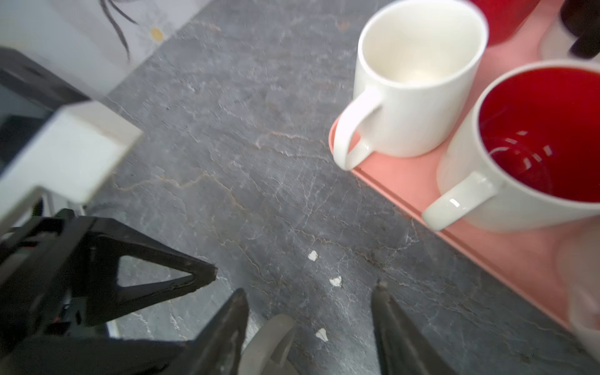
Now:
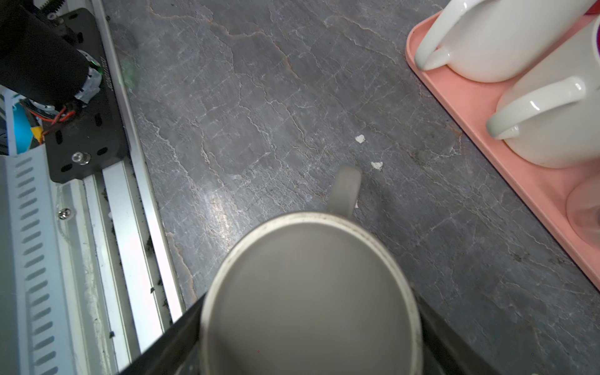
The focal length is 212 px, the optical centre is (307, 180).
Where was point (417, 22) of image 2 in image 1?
[337, 114]
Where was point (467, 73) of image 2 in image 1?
[394, 155]
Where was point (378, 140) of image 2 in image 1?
[330, 252]
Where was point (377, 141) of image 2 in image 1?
[330, 253]
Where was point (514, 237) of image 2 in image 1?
[511, 329]
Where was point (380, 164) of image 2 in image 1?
[338, 279]
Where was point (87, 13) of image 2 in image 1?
[70, 213]
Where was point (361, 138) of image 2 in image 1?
[313, 255]
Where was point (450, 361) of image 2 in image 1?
on the gripper
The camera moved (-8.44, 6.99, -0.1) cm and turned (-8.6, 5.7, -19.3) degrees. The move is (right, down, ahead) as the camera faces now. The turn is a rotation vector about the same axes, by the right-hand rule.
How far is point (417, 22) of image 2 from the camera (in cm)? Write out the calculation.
Same point in image 1: (337, 114)
Lens distortion: small, but non-square pixels can throw off triangulation
Estimated depth ≈ 24.2 cm
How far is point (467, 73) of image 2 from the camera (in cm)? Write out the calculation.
Same point in image 1: (394, 155)
Lens distortion: small, but non-square pixels can throw off triangulation
Estimated depth ≈ 20.5 cm
